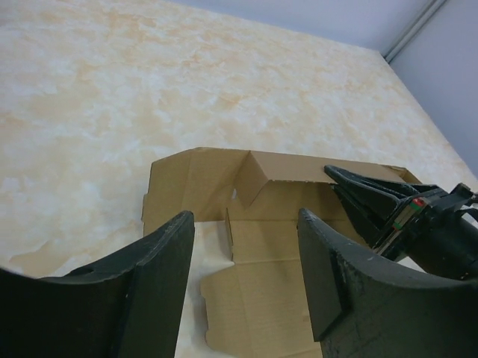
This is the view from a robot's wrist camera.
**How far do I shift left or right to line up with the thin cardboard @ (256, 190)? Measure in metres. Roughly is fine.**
About 0.01 metres right, I think.

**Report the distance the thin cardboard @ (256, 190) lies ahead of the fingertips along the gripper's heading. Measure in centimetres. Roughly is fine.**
I'd say 8 centimetres.

